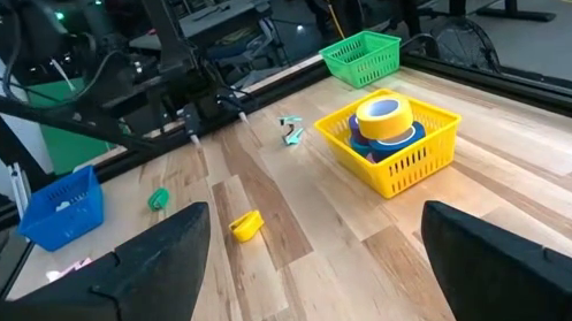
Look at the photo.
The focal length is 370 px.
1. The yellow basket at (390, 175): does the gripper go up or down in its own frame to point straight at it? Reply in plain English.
In the gripper's own frame, the vertical direction toward the yellow basket at (390, 175) is down.
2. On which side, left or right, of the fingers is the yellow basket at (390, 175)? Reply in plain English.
In the photo, the yellow basket at (390, 175) is found to the right of the gripper.
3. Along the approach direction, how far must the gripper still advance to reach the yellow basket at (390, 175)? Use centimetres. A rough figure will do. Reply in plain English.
Along the tool axis, the yellow basket at (390, 175) sits beyond the tool tip by 25 cm.
